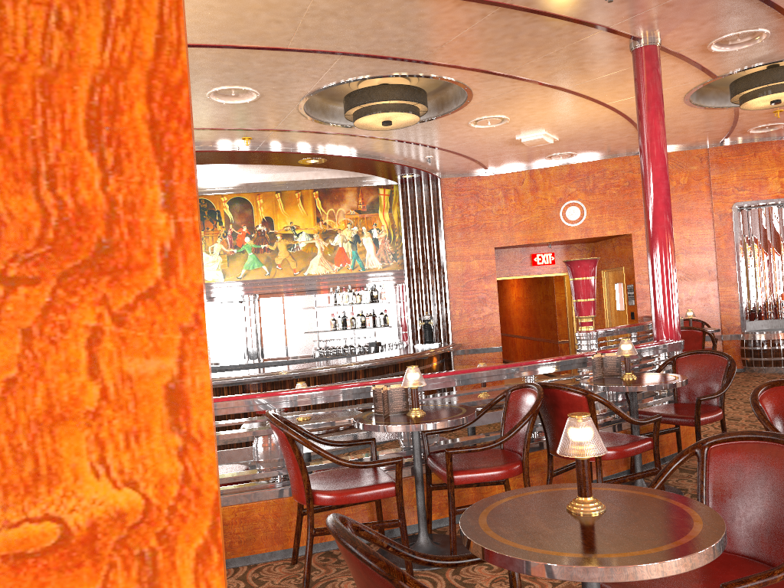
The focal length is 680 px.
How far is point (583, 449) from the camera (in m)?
1.72
